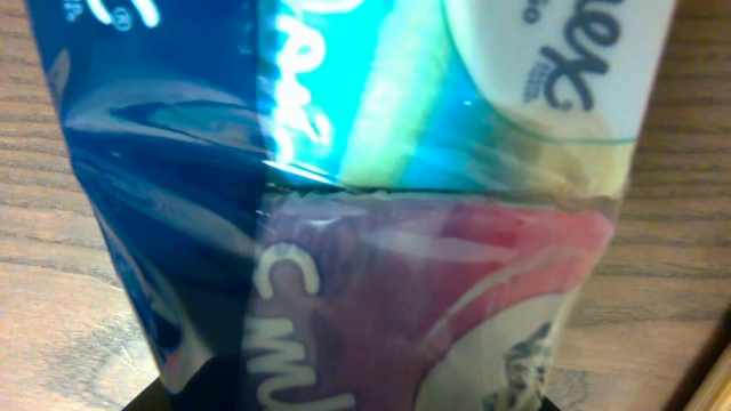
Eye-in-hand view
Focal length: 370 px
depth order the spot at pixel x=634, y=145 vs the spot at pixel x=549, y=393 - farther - the spot at pixel x=549, y=393
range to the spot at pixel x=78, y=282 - 121 mm
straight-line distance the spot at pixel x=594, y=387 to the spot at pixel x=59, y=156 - 182 mm
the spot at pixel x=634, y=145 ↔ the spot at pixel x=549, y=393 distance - 83 mm
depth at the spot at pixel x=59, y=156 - 109 mm
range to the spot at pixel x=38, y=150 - 109 mm
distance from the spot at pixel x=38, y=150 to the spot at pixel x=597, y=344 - 181 mm
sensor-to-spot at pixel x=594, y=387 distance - 121 mm
